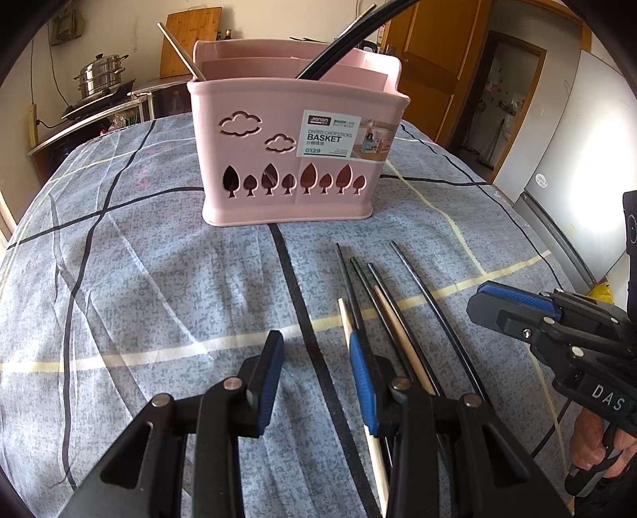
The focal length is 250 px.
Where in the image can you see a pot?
(100, 76)

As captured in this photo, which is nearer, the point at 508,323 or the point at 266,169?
the point at 508,323

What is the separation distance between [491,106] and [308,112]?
390.5 cm

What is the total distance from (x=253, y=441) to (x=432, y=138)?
1928 millimetres

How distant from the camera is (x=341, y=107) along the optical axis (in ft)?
0.413

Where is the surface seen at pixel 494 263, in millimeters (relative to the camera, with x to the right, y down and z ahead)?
(180, -11, 197)

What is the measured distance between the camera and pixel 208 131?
0.396 ft

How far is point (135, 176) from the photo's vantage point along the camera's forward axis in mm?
202

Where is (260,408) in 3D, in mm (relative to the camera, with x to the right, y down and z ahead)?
(-18, 44, 70)

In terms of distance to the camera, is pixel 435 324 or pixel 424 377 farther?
pixel 435 324

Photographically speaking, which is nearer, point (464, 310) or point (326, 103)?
point (326, 103)

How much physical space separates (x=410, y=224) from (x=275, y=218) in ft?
0.388

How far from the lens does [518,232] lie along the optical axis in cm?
24.7

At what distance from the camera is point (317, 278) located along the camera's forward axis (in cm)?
15.5

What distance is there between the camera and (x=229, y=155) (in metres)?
0.139

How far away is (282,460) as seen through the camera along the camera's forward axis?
88mm

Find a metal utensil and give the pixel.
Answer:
[181,50]

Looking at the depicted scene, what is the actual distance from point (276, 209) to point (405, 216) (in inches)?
4.60

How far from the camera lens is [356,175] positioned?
0.573ft
